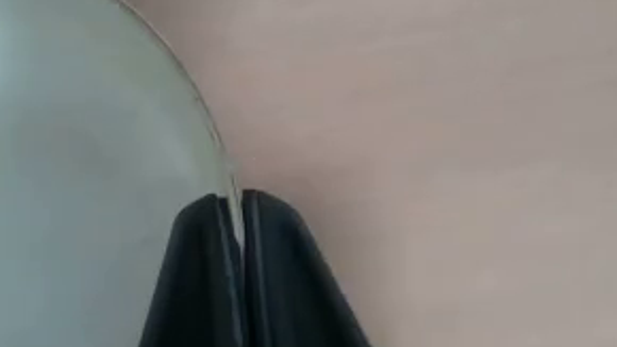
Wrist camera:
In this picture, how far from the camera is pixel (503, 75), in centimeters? 21.0 centimeters
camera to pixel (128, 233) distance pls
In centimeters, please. 15.3 centimeters
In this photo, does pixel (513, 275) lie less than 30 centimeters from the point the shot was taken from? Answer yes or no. Yes
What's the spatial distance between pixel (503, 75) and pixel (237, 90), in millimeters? 75 millimeters
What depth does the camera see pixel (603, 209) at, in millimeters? 191 millimeters
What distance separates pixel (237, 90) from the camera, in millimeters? 213 millimeters
